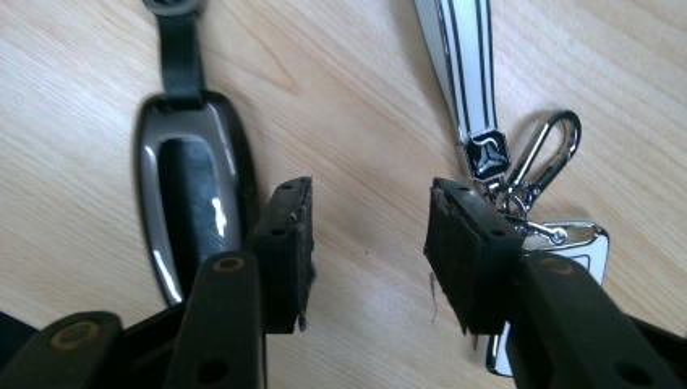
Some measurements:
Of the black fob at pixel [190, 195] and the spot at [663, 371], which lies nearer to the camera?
the spot at [663, 371]
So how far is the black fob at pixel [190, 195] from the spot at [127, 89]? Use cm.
4.5 centimeters
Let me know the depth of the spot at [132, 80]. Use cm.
12.2 centimeters
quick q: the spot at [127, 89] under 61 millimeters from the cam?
no
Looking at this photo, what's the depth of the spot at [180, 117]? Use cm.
11.3 centimeters
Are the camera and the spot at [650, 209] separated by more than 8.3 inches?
no
